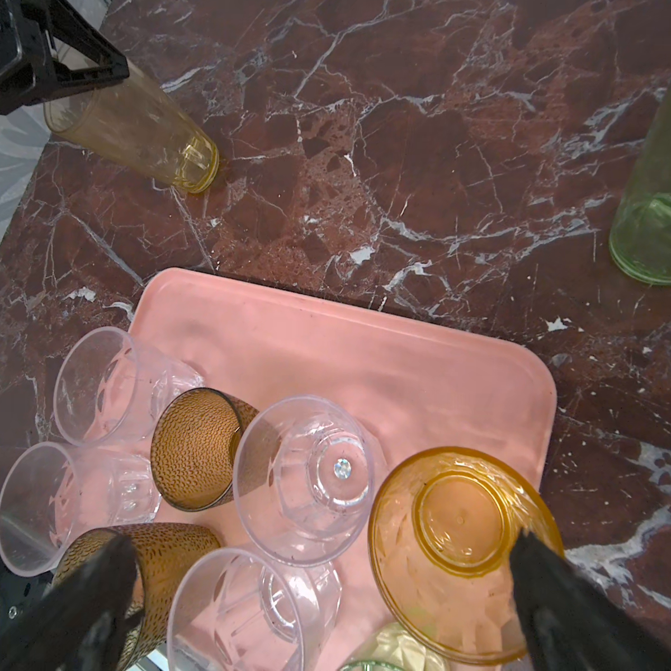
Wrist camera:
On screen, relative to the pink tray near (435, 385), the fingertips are lower.
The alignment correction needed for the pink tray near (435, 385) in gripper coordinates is 9 centimeters to the right and 7 centimeters down.
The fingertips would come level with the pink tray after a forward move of 17 centimeters.
